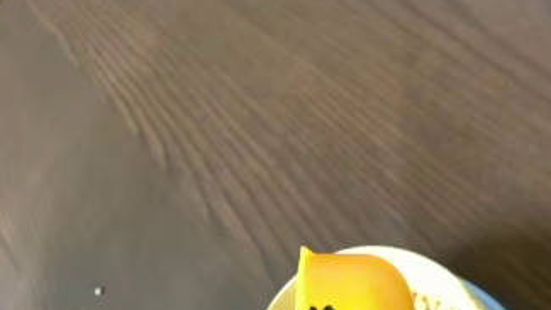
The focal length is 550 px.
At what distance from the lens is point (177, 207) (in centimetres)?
44.6

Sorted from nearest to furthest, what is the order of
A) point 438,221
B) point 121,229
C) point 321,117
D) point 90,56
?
point 438,221 < point 321,117 < point 121,229 < point 90,56

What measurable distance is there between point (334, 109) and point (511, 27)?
124 mm

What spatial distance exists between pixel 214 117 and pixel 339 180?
0.458 ft

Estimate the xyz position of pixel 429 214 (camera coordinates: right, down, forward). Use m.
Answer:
(0.091, 0.035, 0.322)

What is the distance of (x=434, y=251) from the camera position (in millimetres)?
313

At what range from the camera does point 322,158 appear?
0.38 metres

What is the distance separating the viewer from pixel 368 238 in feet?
1.11

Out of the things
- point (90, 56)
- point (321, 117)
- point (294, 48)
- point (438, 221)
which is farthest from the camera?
point (90, 56)

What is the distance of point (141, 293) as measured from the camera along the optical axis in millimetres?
434

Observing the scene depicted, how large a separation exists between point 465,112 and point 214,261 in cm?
20.3

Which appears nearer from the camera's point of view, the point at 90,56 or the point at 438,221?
the point at 438,221

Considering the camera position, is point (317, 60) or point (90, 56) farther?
point (90, 56)

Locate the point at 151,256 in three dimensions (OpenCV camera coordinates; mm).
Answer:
(-100, 82, 442)

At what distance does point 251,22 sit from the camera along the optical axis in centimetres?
47.7

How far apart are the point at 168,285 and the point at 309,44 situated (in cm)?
21.5

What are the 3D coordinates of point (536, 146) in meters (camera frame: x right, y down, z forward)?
(0.144, -0.005, 0.301)

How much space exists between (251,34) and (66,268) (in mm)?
269

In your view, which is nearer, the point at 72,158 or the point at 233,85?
the point at 233,85

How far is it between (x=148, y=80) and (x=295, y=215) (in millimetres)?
236

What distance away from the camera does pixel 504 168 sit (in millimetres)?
307

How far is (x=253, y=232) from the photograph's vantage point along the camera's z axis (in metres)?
0.39

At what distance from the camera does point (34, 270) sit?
20.75 inches
